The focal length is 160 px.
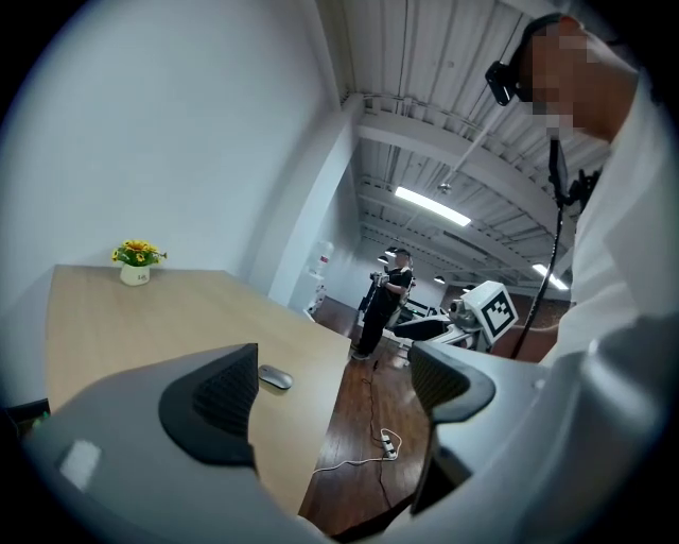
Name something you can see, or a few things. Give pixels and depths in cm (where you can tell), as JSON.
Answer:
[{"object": "mouse", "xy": [276, 376], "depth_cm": 38.4}, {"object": "flower pot", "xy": [136, 262]}]

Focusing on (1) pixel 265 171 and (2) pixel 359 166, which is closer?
(1) pixel 265 171

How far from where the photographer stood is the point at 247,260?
3.901 ft

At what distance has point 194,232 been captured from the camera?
2.226 feet

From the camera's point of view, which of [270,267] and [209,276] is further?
[270,267]

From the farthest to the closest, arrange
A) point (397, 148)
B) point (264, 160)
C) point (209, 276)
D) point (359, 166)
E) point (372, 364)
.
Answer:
point (359, 166) > point (372, 364) > point (397, 148) > point (264, 160) > point (209, 276)

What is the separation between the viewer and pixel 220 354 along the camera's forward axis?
0.076 meters

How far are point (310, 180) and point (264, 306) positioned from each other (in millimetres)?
1060

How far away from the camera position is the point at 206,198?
663 mm

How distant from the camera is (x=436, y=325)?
0.270 metres

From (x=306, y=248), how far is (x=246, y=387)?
1565 mm

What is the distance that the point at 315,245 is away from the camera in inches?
77.95

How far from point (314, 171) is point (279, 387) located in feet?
4.753

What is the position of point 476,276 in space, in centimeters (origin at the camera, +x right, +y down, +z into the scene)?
(395.7, 18.0, 381.1)

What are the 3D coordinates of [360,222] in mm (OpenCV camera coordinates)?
(556, -1328, 4302)

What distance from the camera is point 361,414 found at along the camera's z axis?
4.198 ft

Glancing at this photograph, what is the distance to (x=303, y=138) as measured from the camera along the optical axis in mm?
1128

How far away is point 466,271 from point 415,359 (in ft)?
17.051
